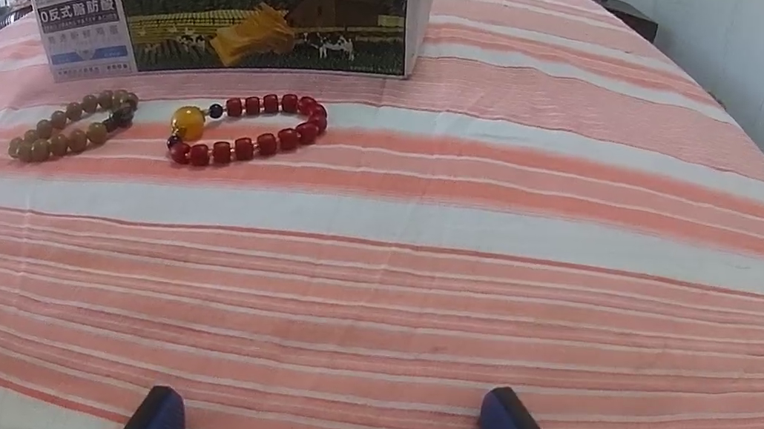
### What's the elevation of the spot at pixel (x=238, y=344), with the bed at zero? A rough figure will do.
0 cm.

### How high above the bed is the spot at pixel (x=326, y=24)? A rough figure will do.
3 cm.

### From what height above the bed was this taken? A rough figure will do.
11 cm.

